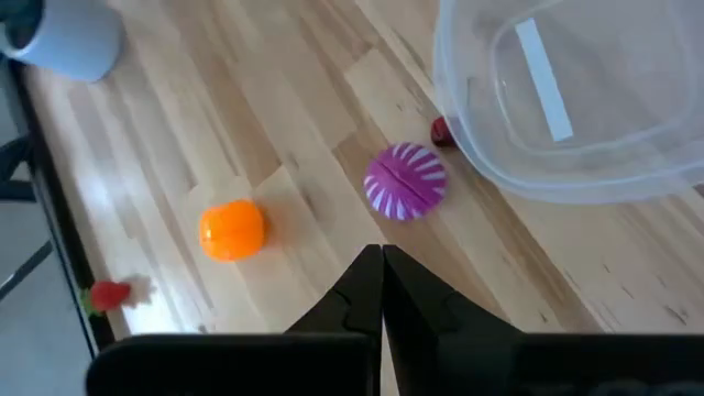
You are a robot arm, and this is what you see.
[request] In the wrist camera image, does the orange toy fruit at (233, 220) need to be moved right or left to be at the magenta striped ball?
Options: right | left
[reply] right
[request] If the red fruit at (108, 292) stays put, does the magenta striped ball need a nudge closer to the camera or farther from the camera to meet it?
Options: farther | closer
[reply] farther
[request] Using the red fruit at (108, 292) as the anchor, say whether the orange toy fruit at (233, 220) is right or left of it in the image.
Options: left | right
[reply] right
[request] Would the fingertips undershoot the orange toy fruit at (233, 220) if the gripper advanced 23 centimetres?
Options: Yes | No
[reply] No
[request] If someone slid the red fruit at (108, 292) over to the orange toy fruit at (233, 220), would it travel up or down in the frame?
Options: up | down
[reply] up
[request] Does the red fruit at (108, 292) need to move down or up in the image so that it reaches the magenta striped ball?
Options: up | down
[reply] up
